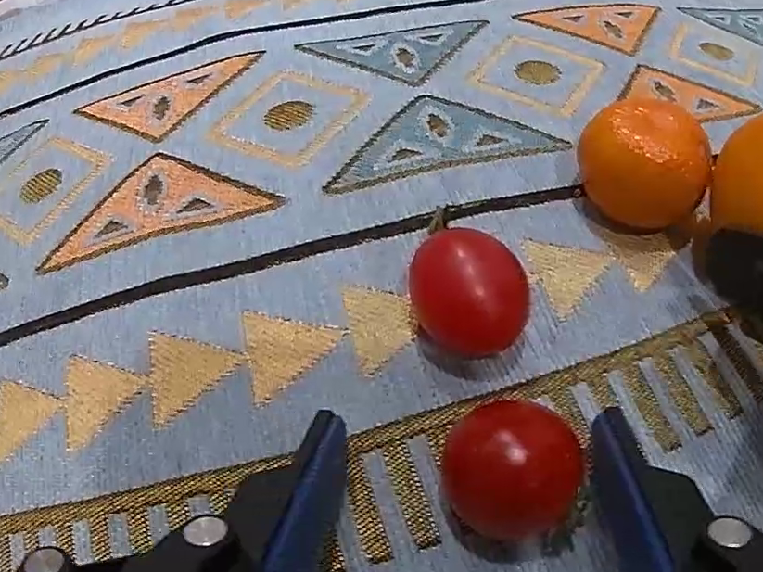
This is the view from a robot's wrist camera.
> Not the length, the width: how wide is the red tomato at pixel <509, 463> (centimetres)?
approximately 2.7 centimetres
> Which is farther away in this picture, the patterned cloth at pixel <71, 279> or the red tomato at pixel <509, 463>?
the patterned cloth
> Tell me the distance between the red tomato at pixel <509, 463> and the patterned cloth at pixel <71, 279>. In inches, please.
approximately 5.5 inches
